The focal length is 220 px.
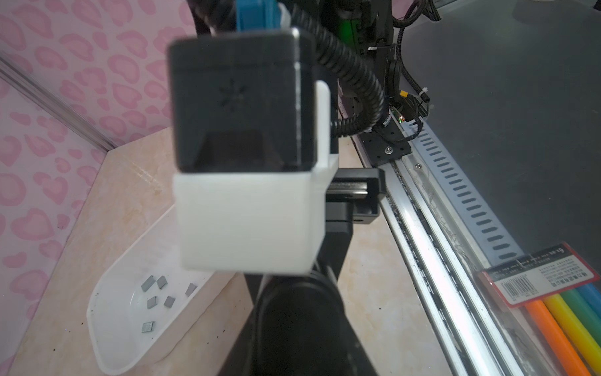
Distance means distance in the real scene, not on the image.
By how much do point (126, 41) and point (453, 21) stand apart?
31.51 inches

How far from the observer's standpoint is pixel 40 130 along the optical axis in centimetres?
56.7

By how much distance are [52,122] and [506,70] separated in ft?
3.55

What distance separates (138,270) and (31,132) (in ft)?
1.64

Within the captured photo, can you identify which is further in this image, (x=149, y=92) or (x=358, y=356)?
(x=149, y=92)

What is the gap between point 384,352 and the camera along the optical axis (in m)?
0.26

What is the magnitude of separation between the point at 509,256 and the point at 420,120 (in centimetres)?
23.0

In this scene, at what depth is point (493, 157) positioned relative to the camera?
347 millimetres

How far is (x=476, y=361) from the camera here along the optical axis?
9.48 inches

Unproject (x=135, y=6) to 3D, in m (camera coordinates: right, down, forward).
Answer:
(-0.378, -0.389, 0.504)

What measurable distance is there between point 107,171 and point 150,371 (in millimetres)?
561

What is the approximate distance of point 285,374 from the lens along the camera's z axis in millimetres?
63

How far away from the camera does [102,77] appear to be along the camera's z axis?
592 millimetres

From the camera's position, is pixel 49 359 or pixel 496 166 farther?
pixel 49 359

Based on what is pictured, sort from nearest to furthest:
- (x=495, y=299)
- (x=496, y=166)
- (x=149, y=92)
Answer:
(x=495, y=299), (x=496, y=166), (x=149, y=92)

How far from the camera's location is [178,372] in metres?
0.31

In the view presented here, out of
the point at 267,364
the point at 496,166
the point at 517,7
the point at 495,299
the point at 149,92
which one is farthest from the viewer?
the point at 149,92

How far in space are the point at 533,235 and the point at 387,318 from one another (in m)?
0.20

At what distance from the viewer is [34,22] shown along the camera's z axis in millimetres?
486

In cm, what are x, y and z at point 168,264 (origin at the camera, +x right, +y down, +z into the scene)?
(-24.4, 13.3, 40.6)

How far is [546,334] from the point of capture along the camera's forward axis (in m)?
0.23

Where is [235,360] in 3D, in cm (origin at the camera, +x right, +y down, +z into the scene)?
(-1.9, 4.7, 6.5)

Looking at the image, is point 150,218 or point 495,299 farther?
point 150,218
